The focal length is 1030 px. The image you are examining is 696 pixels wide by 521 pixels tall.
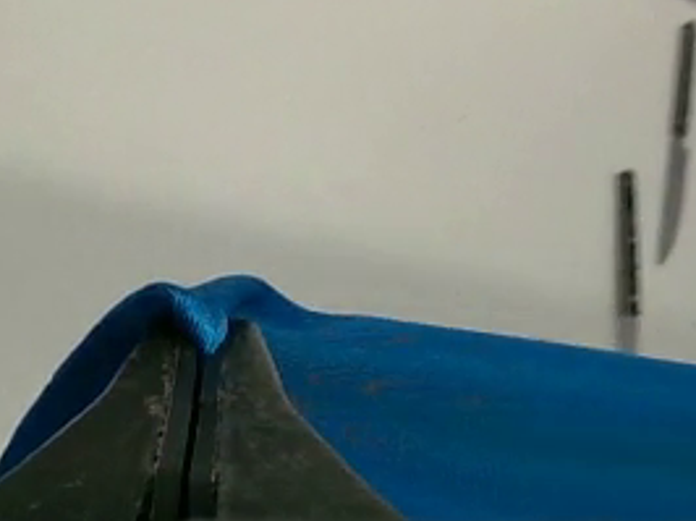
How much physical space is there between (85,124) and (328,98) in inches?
6.66

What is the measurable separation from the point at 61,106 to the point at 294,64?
16.3 cm

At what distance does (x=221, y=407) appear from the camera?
10.3 centimetres

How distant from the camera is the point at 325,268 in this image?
2.043ft

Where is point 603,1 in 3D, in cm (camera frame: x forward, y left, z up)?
(83.6, -20.3, 20.8)

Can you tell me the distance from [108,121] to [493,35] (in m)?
0.319

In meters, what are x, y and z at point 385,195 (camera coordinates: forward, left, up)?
(0.663, -0.023, 0.042)

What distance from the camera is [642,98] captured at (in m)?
0.831

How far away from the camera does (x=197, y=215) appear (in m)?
0.582

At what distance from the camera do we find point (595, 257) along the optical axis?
2.476 feet

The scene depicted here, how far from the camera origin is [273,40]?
64.5 cm

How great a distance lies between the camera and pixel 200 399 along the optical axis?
106 millimetres

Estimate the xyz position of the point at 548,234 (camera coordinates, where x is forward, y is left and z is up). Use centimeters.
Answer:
(73.4, -13.8, 1.9)

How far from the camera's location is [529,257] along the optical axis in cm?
71.9

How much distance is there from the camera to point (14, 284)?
1.683 feet

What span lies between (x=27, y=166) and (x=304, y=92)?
19.2 cm
